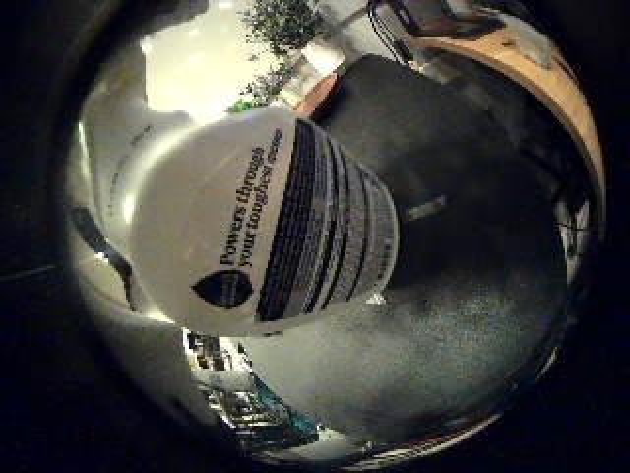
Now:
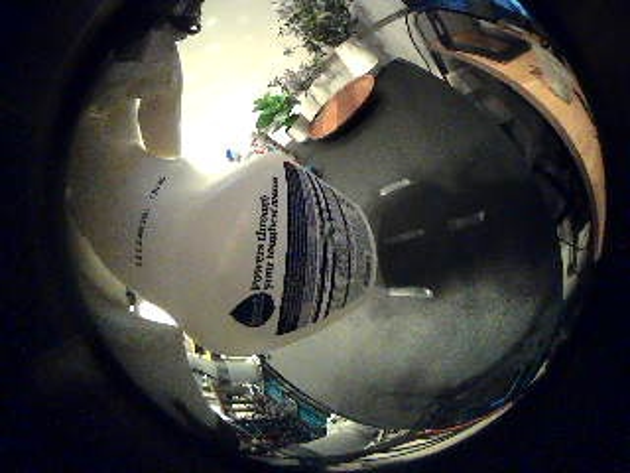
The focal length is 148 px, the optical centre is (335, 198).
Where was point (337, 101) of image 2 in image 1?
[307, 101]
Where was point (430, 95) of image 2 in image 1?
[389, 80]
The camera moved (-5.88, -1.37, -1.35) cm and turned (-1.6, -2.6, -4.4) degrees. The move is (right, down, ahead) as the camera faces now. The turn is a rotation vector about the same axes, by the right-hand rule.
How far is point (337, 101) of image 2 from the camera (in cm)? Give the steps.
Match in image 1: (307, 101)
Lens distortion: too large to triangulate
Depth by eye ~ 45.3 cm
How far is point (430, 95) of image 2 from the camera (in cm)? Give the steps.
Match in image 1: (389, 80)
Lens distortion: too large to triangulate
Depth by eye ~ 22.1 cm
